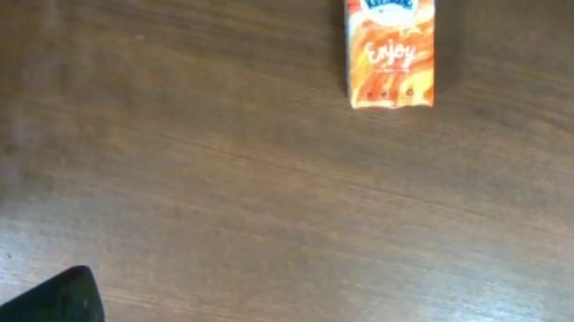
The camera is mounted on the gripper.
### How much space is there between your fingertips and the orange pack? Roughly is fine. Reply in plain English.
Looks like 233mm.

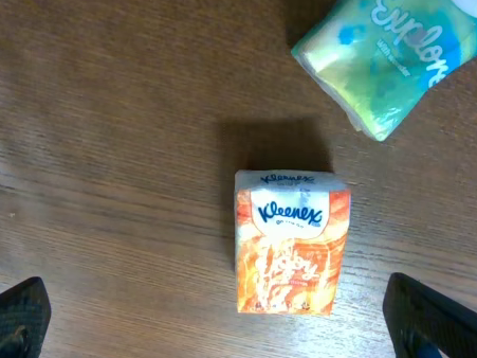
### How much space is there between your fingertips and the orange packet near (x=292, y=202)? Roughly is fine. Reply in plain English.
Looks like 72mm.

